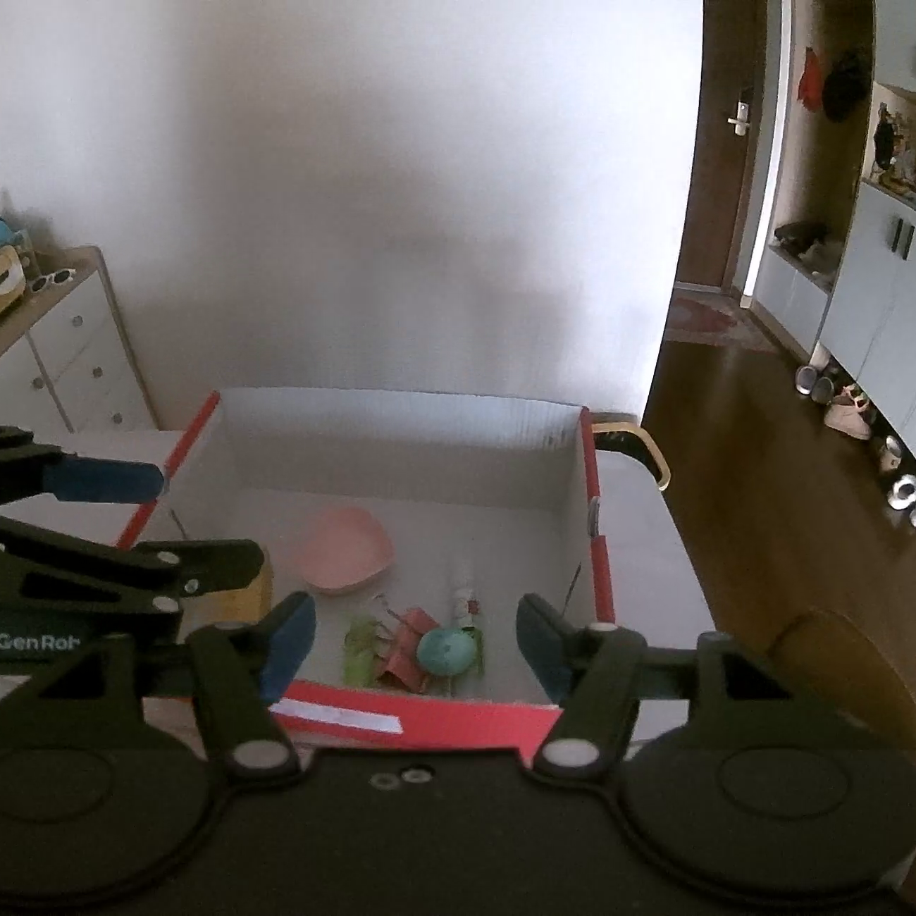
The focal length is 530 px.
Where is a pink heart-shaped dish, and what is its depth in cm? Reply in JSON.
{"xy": [345, 550], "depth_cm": 37.7}
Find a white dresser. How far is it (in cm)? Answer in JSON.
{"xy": [70, 353], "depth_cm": 90.3}
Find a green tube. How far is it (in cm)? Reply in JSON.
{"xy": [363, 645], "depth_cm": 33.0}
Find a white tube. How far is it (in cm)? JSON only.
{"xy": [465, 599], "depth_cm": 34.6}
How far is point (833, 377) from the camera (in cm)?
174.7
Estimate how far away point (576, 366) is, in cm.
116.4
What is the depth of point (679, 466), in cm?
153.0
